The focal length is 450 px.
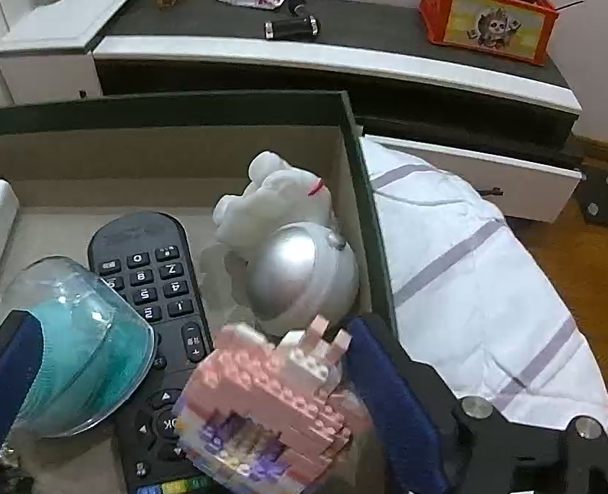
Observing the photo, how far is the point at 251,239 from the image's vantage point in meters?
0.17

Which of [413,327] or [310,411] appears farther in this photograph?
[413,327]

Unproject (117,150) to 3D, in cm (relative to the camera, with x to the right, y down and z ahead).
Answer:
(-9.5, -4.9, 21.0)

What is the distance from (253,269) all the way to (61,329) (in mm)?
75

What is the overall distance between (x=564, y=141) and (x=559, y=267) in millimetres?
341

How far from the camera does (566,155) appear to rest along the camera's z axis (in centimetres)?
95.2

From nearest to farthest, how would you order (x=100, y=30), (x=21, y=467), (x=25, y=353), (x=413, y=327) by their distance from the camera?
(x=25, y=353)
(x=21, y=467)
(x=413, y=327)
(x=100, y=30)

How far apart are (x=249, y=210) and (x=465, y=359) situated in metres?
0.11

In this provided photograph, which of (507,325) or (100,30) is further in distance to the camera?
(100,30)

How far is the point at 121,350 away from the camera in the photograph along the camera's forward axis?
0.462 feet

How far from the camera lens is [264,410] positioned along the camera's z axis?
0.356 feet

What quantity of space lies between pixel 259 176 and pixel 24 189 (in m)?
0.15

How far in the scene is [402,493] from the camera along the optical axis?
106 mm

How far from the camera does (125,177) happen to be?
0.22m

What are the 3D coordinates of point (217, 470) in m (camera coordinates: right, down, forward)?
(-0.022, 0.067, 0.119)

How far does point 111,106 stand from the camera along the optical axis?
194 mm

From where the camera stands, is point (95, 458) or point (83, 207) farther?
point (83, 207)

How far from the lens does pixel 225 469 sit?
0.383 feet

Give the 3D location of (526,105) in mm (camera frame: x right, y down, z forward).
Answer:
(533, -298, 905)

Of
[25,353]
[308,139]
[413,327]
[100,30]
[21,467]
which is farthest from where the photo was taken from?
[100,30]

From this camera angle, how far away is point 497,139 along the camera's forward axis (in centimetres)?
95.3

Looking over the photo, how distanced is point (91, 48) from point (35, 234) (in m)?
0.88

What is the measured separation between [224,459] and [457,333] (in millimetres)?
119
